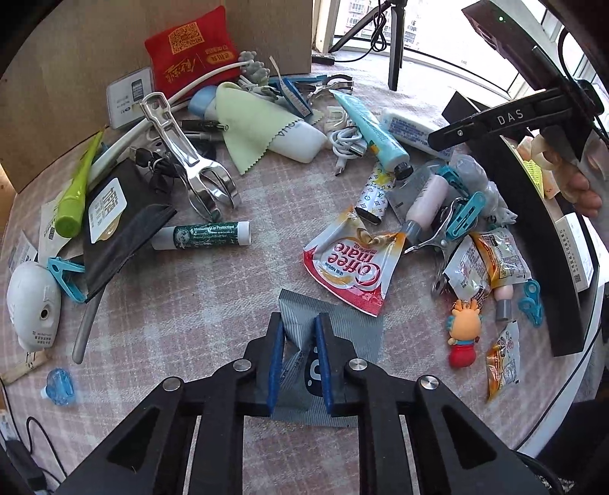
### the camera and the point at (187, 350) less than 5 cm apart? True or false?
false

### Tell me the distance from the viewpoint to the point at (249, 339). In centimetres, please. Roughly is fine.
13

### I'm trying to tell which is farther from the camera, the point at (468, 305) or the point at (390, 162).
point at (390, 162)

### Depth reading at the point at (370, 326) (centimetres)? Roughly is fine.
14

